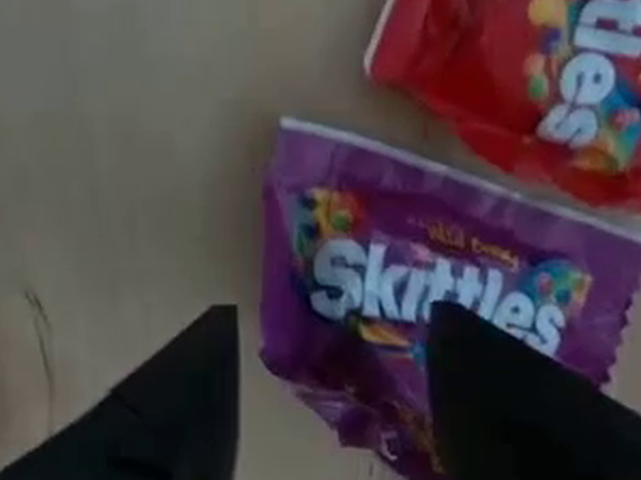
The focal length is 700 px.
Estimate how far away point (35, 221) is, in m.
0.13
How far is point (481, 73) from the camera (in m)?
0.12
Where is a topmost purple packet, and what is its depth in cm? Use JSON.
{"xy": [399, 236], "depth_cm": 11.6}
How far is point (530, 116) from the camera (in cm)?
12.3
